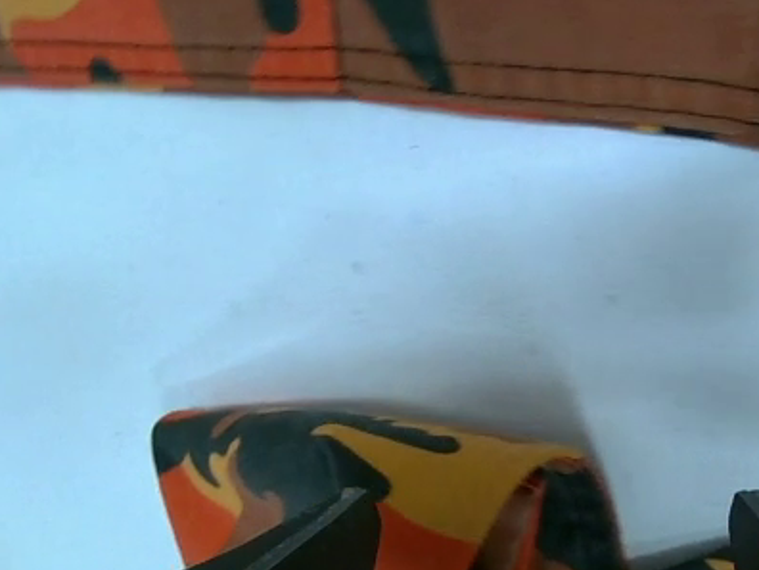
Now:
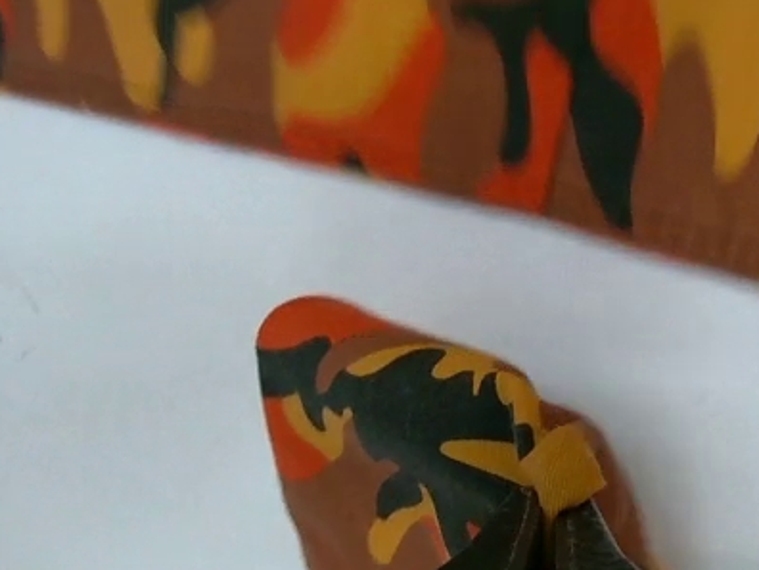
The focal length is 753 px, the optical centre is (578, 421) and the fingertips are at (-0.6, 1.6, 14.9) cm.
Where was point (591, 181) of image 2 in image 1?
[388, 31]
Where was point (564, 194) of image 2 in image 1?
[358, 56]
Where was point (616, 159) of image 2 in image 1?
out of view
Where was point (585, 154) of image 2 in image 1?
out of view
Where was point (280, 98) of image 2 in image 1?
out of view
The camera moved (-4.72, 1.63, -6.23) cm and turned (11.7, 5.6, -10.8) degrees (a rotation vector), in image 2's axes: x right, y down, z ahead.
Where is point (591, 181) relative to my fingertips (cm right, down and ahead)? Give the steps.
Same point in image 1: (388, 31)
Lens distortion: small
Without the rotation = (388, 31) rotated by (-11.7, -5.6, 10.8) degrees = (386, 170)
Parallax in x = 386 - 591 = -205 px
Pixels from centre = 386 - 578 = -192 px
Depth = (focal length × move right - pixels from centre × move ahead) / parallax = (753 × (-4.72) - (-192) × (-6.23)) / (-205) = (-3554.16 - 1196.16) / (-205) = -4750.32 / (-205) = 23.2 cm
Right of the camera = (x - centre x) × depth / focal length = (591 - 578) × 23.2 / 753 = 0.4 cm
Down from the camera = (y - centre y) × depth / focal length = (181 - 421) × 23.2 / 753 = -7.4 cm
Offset = (right, down, depth) - fingertips = (0.4, -7.4, 23.2) - (-0.6, 1.6, 14.9) = (1.0, -9.0, 8.3) cm
Between the fingers? no
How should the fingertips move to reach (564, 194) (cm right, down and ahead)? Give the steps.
Same point in image 1: (358, 56)
Lens distortion: small
Without the rotation = (358, 56) rotated by (-11.7, -5.6, 10.8) degrees = (352, 184)
Parallax in x = 352 - 564 = -212 px
Pixels from centre = 352 - 578 = -226 px
Depth = (focal length × move right - pixels from centre × move ahead) / parallax = (753 × (-4.72) - (-226) × (-6.23)) / (-212) = (-3554.16 - 1407.98) / (-212) = -4962.14 / (-212) = 23.4 cm
Right of the camera = (x - centre x) × depth / focal length = (564 - 578) × 23.4 / 753 = -0.4 cm
Down from the camera = (y - centre y) × depth / focal length = (194 - 421) × 23.4 / 753 = -7.1 cm
Offset = (right, down, depth) - fingertips = (-0.4, -7.1, 23.4) - (-0.6, 1.6, 14.9) = (0.2, -8.7, 8.5) cm
Between the fingers? no
